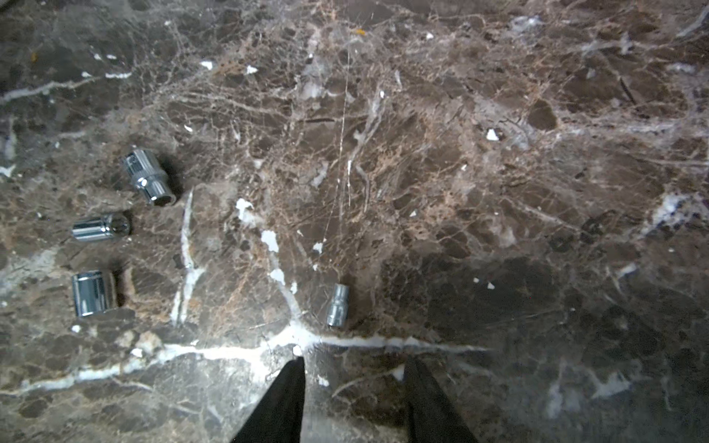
[request] How far in front of the end effector tip, along its axis, is the stubby chrome steel socket near <149, 177>?
[reply] 7.0 cm.
[request] In gripper terms, how much left/right and up/down until the tool tip points at the stubby chrome steel socket near <149, 177>?
[reply] Left: 11.2 cm and up: 4.9 cm.
